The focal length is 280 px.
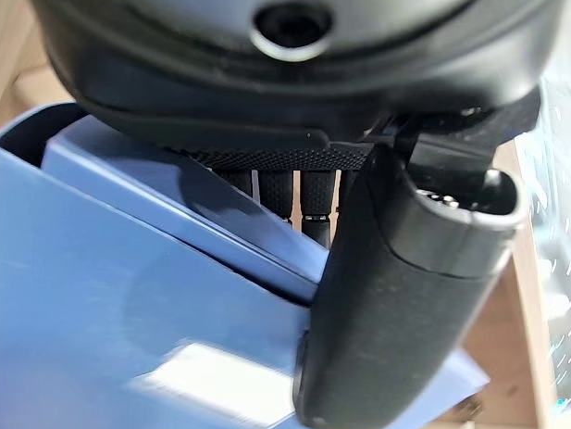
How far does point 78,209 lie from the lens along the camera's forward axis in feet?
0.278

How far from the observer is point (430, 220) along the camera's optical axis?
5.3 cm

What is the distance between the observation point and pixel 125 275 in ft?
0.310

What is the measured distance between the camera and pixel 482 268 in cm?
5.8

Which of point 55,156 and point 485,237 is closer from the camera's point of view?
point 485,237

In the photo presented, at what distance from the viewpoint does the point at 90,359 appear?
10.9cm

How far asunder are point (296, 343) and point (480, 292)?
2.41 inches

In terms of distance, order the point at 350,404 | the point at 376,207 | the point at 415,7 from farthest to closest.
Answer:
the point at 350,404 > the point at 376,207 > the point at 415,7

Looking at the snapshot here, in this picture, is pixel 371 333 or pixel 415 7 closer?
pixel 415 7

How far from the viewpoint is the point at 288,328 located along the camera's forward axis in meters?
0.095

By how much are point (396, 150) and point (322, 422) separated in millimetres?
90

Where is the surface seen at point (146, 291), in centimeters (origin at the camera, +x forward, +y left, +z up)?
(9.6, 4.7, -2.6)

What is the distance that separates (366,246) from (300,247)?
37mm

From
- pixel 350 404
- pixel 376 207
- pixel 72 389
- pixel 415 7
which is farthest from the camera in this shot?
pixel 72 389

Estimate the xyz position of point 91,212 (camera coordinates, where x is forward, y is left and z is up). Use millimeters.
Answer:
(85, 56, 0)

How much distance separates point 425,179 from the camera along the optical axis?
5.9cm

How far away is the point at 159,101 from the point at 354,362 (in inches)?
3.09

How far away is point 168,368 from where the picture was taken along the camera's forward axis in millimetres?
110

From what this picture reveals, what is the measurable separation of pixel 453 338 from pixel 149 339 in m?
0.102

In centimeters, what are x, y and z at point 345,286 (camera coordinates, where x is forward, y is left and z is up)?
(7.0, -1.5, -1.9)

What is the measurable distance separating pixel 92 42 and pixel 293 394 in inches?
4.61

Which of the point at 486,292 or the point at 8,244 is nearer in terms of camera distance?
the point at 486,292

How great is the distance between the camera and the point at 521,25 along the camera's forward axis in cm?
3.8
